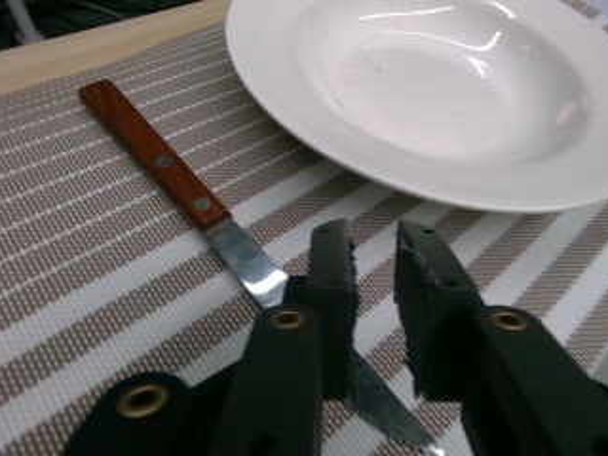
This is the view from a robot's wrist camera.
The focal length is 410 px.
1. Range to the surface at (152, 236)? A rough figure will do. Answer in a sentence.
Looking through the camera, the surface at (152, 236) is about 160 mm away.
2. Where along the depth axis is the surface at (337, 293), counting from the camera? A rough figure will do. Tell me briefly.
The depth at the surface at (337, 293) is 77 mm.
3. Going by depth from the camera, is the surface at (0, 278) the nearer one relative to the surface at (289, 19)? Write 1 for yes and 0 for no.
1
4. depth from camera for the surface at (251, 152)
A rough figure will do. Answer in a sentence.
The estimated depth of the surface at (251, 152) from the camera is 189 mm.
